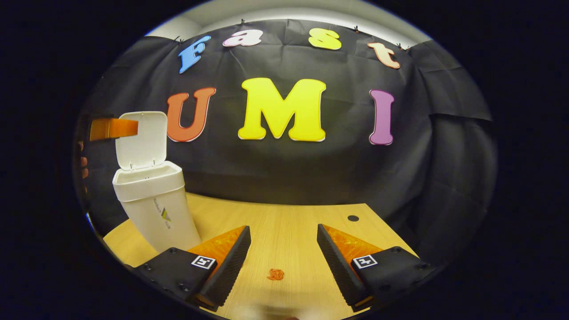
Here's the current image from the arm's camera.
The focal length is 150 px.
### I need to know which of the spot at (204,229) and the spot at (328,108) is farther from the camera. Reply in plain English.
My answer is the spot at (328,108).

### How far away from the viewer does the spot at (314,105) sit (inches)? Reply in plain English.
I'd estimate 22.3 inches.

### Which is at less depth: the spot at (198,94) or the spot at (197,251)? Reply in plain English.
The spot at (197,251) is nearer.

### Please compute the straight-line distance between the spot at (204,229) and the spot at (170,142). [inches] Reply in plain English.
roughly 22.1 inches

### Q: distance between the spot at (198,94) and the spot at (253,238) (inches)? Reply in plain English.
Roughly 31.3 inches.

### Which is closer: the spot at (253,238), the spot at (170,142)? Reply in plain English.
The spot at (253,238) is nearer.

